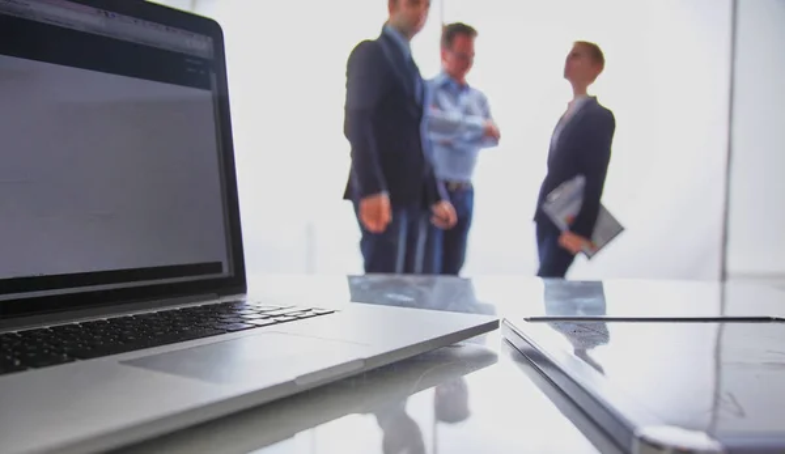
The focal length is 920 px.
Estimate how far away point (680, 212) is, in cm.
363.6
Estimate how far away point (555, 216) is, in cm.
372.6
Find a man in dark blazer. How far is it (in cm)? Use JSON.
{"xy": [576, 160], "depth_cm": 371.5}
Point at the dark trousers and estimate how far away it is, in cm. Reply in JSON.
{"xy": [454, 236], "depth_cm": 376.6}
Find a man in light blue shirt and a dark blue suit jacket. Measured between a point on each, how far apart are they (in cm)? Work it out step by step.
Man in light blue shirt: at (457, 141), depth ≈ 377.8 cm
Dark blue suit jacket: at (386, 127), depth ≈ 368.2 cm
Offset across the image ≈ 29.4 cm
Depth offset = 377.8 − 368.2 = 9.6 cm
Total distance = √(offset across the image² + depth offset²) = √(29.4² + 9.6²) = 30.9 cm
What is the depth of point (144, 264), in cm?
178.5
